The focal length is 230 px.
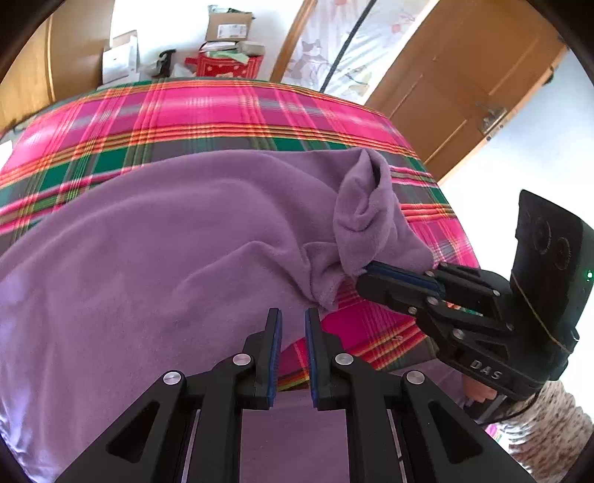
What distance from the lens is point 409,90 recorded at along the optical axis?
3.480 ft

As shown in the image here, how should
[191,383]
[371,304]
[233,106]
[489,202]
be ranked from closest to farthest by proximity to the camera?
1. [191,383]
2. [371,304]
3. [233,106]
4. [489,202]

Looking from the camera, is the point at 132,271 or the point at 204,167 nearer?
the point at 132,271

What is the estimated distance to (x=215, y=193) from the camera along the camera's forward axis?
0.582 feet

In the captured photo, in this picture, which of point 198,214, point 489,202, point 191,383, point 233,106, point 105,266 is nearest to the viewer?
point 191,383

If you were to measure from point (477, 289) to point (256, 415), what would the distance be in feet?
0.576

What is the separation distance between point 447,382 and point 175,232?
0.974ft

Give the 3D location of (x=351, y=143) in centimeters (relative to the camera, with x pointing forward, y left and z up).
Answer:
(31.7, -8.6, 17.3)

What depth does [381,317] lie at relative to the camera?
196 mm

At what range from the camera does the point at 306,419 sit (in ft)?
0.426

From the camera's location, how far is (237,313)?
14.1 centimetres

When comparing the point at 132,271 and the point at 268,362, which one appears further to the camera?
the point at 132,271

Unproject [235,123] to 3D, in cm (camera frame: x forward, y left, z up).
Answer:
(24.7, 7.5, 16.5)

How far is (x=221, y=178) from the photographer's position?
18.5 centimetres

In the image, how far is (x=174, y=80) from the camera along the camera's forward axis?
0.843 ft

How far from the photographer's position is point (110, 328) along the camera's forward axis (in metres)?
0.107

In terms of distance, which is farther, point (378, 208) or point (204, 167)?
point (204, 167)

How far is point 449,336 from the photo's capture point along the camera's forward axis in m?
0.091

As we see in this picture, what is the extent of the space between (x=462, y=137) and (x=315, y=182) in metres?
1.062

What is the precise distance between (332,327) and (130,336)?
0.149 meters

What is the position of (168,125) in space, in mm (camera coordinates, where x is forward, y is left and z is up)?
(209, 150, 153)

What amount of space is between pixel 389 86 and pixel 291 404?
73.40 inches

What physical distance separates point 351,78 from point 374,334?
1.843m
